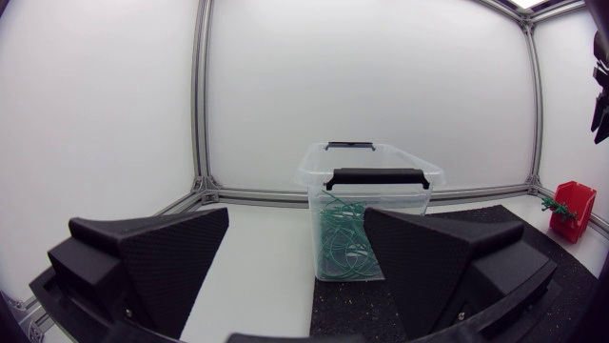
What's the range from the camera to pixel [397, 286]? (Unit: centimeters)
7.0 centimeters.

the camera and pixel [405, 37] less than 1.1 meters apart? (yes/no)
Yes.

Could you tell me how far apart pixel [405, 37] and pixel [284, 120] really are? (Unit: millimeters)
461 millimeters.

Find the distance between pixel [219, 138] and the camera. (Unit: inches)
25.5 inches.

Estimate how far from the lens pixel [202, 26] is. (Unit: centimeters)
56.0 centimeters.

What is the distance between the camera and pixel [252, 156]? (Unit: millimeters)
645 millimeters.

